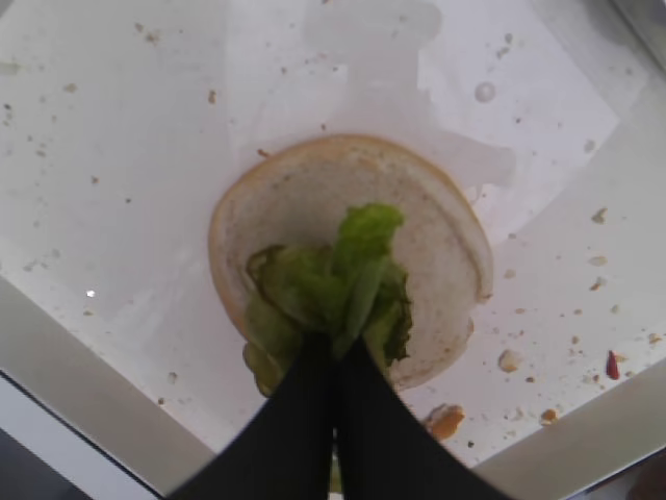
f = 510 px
Verify: the point at (421, 225) has smaller depth from the camera than the point at (111, 280).
a. No b. Yes
b
The point at (334, 383) is how far from the point at (111, 280)?
a. 30.7 centimetres b. 7.5 centimetres c. 12.0 centimetres d. 19.2 centimetres
c
At what distance from the camera does the point at (334, 383) appear?
a. 3.8 centimetres b. 6.2 centimetres c. 10.1 centimetres
c
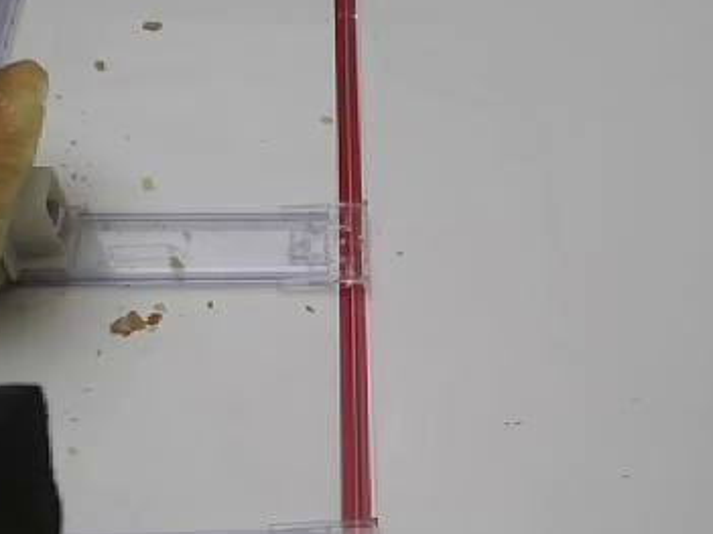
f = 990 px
The point at (313, 388) is how far from the point at (659, 368)?
a. 70.8 centimetres b. 40.6 centimetres c. 23.3 centimetres d. 13.4 centimetres
d
At what distance from the camera does the point at (238, 461) appear?
a. 36.1 centimetres b. 20.3 centimetres c. 11.4 centimetres
a
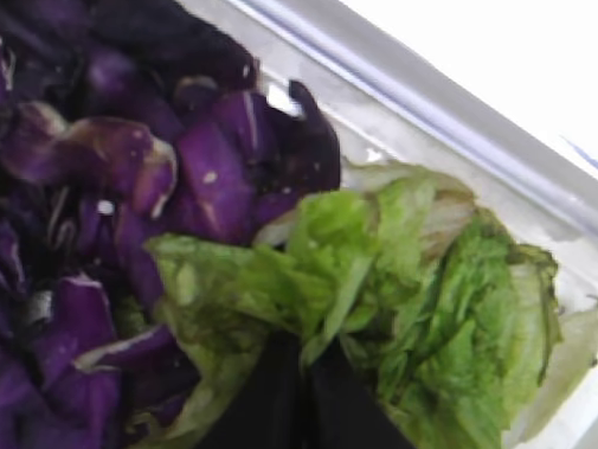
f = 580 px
The point at (553, 65) is how far from the point at (44, 190)?
a. 19.2 centimetres b. 12.1 centimetres
b
At what distance from the camera does the point at (69, 98) appear?
a. 5.8 centimetres b. 11.7 centimetres
b
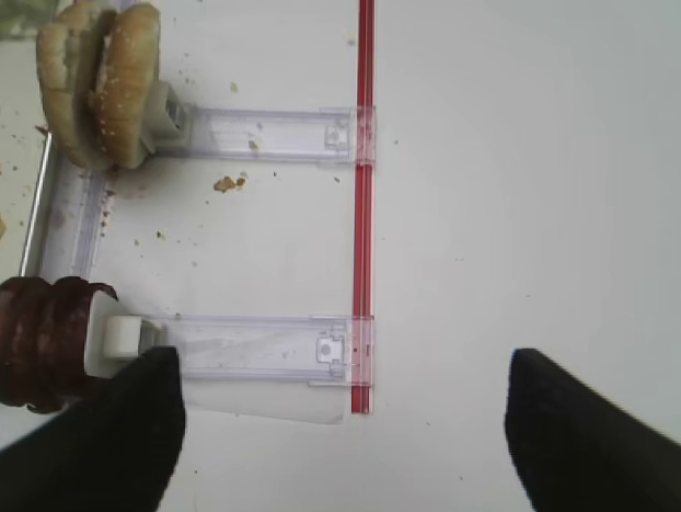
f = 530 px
The point at (15, 114) is how far from the point at (344, 398)?
a. 9.8 centimetres b. 27.2 centimetres c. 16.3 centimetres d. 45.2 centimetres
b
At what distance from the camera does the point at (147, 136) appear?
a. 54.8 centimetres b. 31.1 centimetres c. 17.6 centimetres d. 96.5 centimetres
b
